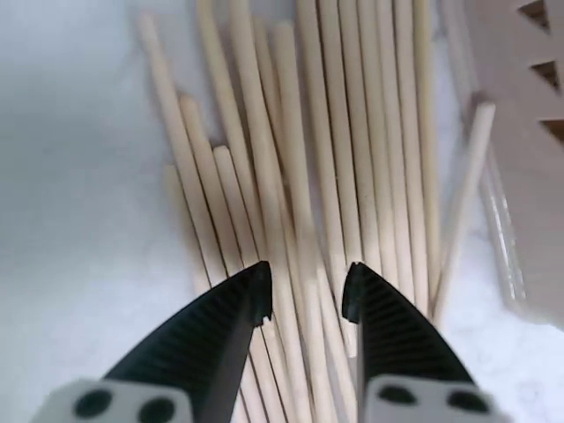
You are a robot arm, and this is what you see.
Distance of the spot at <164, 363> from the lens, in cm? around 8.6 centimetres
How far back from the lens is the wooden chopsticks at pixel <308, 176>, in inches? around 5.6 inches
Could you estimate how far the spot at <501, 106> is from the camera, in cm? around 14.0 centimetres
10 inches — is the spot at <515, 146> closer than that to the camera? yes
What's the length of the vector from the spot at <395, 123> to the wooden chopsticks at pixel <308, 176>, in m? around 0.037 metres
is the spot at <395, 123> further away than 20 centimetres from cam no
